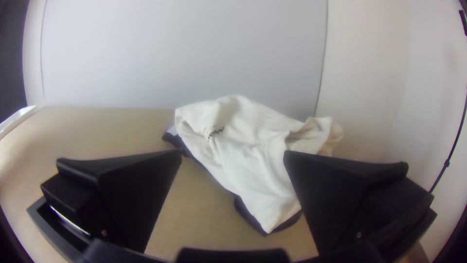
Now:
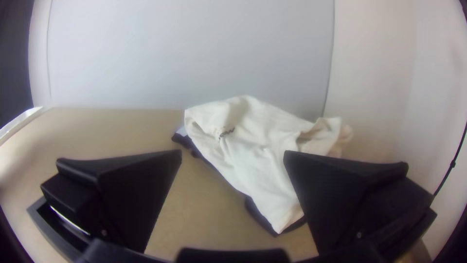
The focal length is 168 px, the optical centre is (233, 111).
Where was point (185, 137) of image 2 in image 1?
[175, 136]
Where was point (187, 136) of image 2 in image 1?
[177, 135]
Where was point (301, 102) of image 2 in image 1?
[292, 101]
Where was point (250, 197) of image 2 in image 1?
[239, 196]
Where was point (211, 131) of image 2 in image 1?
[201, 130]
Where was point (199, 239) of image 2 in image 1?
[189, 239]
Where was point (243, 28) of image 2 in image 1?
[235, 27]
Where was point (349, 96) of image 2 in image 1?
[340, 96]
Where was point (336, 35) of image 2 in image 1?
[329, 35]
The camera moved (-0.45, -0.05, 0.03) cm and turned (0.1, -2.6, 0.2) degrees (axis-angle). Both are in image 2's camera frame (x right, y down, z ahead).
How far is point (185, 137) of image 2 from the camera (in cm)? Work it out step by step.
Same point in image 1: (175, 136)
Lens distortion: small
Corrected for the turn = (175, 136) rotated by (-0.1, 2.6, -0.2) degrees = (183, 136)
Disparity in x = 183 - 185 = -2 px, too small to triangulate
Depth ~ 33.9 cm
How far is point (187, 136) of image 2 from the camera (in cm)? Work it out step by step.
Same point in image 1: (177, 135)
Lens distortion: small
Corrected for the turn = (177, 135) rotated by (-0.1, 2.6, -0.2) degrees = (185, 135)
Disparity in x = 185 - 187 = -2 px, too small to triangulate
Depth ~ 33.8 cm
